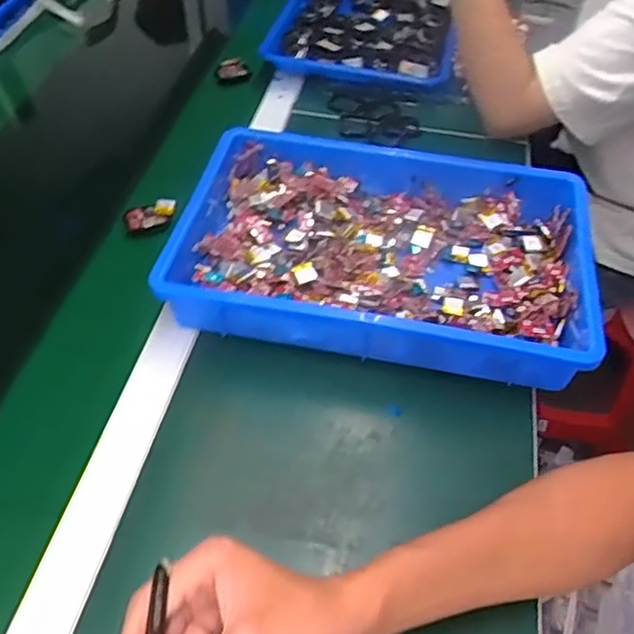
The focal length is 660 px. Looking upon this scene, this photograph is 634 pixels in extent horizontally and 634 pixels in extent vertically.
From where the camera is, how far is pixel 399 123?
0.820 metres

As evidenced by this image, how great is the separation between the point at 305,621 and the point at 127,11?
1891mm

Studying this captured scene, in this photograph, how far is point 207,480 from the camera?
1.592 ft

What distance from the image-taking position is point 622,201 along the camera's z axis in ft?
2.952

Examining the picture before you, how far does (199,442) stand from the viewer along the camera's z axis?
1.640 ft

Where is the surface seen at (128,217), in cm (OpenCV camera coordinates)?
(-19.4, -10.2, 67.7)

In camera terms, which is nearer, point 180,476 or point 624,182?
point 180,476

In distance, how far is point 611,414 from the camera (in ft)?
3.889

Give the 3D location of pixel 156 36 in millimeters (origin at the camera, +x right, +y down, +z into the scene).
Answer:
(-457, -796, 1870)

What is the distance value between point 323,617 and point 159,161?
0.814 metres

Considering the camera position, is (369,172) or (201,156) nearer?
(369,172)

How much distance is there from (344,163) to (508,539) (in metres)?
0.425

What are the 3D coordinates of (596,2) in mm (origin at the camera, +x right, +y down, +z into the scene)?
(399, -450, 940)

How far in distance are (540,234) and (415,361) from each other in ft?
0.665

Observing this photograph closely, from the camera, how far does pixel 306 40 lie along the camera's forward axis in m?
0.879

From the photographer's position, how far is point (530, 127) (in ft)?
2.552

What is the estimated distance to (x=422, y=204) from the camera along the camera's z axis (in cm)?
66.6

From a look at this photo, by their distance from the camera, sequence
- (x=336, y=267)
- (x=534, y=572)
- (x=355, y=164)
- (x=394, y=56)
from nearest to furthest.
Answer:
(x=534, y=572)
(x=336, y=267)
(x=355, y=164)
(x=394, y=56)

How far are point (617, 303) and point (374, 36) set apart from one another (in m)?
0.534

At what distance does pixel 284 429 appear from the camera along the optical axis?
52.9cm

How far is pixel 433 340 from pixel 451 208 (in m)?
0.222

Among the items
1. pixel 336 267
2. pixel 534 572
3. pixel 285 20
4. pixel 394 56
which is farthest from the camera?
pixel 285 20

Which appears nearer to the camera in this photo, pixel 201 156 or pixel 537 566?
pixel 537 566
